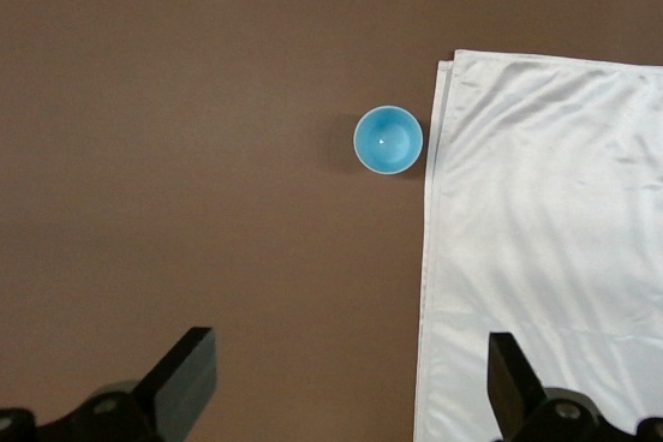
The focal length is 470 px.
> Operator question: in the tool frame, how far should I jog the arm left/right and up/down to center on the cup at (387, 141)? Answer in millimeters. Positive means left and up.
-16, 70
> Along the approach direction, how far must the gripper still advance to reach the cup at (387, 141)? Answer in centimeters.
44.2
